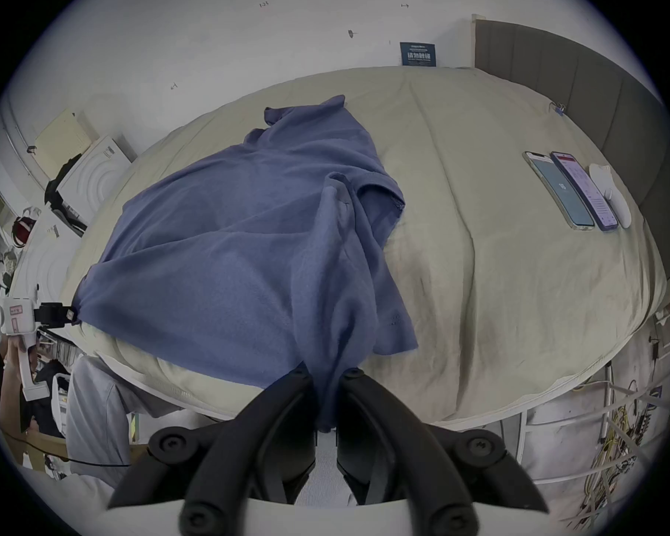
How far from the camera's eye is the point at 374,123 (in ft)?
0.909

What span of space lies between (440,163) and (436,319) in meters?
0.187

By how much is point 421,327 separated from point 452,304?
3.0cm

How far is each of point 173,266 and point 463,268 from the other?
0.953 ft

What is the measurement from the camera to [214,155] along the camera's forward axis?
30.4cm

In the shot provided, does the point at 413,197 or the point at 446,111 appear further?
the point at 446,111

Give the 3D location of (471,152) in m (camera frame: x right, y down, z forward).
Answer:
(0.182, -0.153, 0.214)

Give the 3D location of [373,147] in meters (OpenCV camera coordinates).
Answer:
(0.050, -0.154, 0.238)

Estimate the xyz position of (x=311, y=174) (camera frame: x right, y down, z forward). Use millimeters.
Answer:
(-26, -105, 220)

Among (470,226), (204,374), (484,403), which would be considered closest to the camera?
(484,403)

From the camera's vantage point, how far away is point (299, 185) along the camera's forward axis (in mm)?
219

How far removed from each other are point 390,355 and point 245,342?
0.110 m

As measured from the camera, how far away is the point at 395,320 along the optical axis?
138 millimetres

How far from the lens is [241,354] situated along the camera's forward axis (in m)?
0.147

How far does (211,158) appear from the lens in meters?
0.304

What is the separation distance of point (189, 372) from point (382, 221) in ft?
0.738

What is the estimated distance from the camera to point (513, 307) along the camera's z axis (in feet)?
0.409

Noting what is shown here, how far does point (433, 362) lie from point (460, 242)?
0.102m

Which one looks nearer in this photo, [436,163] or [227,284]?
[227,284]

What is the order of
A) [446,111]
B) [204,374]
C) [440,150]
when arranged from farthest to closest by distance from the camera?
[446,111], [440,150], [204,374]

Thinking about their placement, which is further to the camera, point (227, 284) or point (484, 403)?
point (227, 284)

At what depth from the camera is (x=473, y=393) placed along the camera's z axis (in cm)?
10.6

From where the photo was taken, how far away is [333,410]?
8.6 cm
